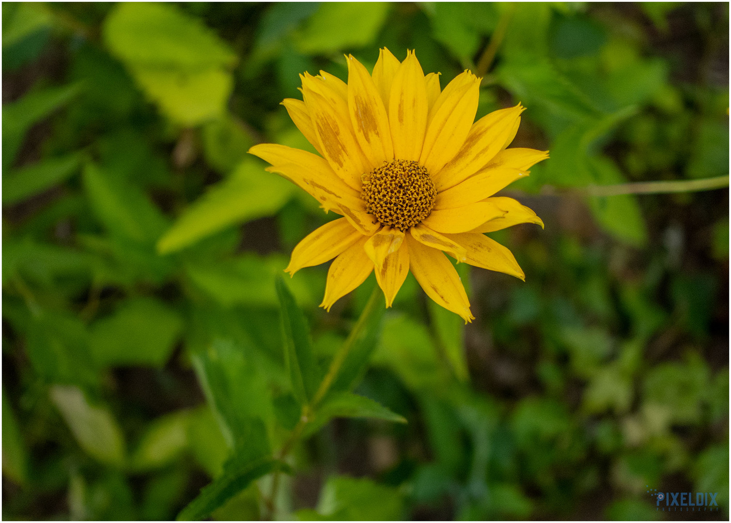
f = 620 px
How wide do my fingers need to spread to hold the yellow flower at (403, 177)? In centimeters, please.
Around 6.7 cm

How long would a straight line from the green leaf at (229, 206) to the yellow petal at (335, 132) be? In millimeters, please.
Around 103 mm

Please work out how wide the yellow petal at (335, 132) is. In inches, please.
Around 0.3 in

